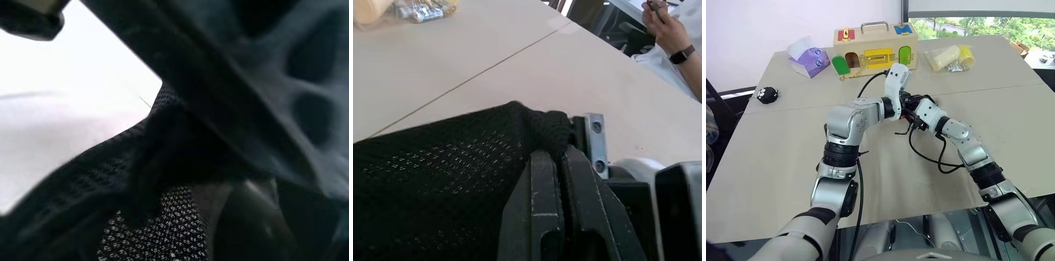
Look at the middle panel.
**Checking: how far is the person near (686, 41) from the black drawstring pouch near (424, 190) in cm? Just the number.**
85.9

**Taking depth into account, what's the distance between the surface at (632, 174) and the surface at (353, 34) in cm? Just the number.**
32.8

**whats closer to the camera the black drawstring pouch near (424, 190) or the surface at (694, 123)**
black drawstring pouch near (424, 190)

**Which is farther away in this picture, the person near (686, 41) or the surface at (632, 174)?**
person near (686, 41)

